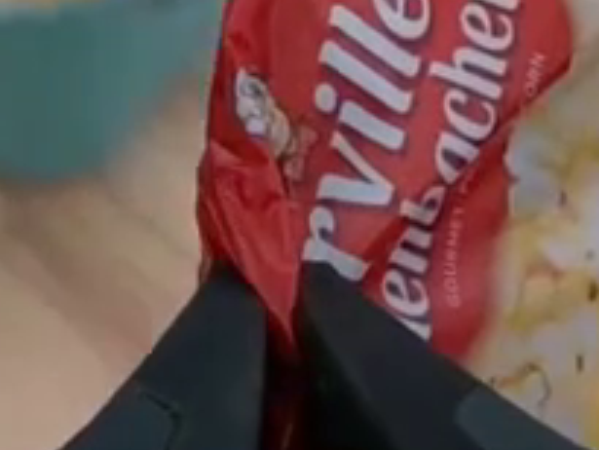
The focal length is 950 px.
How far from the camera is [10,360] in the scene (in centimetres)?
32.8

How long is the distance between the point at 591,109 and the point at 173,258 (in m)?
0.244

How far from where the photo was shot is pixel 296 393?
0.096m

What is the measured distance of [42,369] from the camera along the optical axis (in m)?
0.328

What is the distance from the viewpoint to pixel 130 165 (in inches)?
14.92

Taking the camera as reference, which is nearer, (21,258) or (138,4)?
(138,4)

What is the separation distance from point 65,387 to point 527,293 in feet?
0.753

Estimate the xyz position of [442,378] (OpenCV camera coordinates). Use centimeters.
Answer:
(1.1, 1.2, 7.9)

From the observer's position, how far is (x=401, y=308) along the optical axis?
0.389 feet

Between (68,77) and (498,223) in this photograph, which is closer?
(498,223)

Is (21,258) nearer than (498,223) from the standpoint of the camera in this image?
No

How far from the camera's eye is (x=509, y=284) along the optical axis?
0.129m

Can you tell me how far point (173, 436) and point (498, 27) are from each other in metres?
0.077

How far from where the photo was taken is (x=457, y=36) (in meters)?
0.121

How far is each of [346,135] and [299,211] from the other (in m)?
0.011

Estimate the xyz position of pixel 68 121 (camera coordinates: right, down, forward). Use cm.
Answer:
(-8.3, -3.7, 33.2)

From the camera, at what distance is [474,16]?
0.402 ft

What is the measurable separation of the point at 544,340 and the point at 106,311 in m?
0.236

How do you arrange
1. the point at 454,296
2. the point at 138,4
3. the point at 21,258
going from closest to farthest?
the point at 454,296, the point at 138,4, the point at 21,258

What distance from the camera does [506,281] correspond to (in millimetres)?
129

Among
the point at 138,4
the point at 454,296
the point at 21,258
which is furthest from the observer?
the point at 21,258

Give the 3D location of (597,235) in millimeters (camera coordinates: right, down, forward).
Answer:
(40, 1, 136)

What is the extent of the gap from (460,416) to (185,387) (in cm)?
2.1
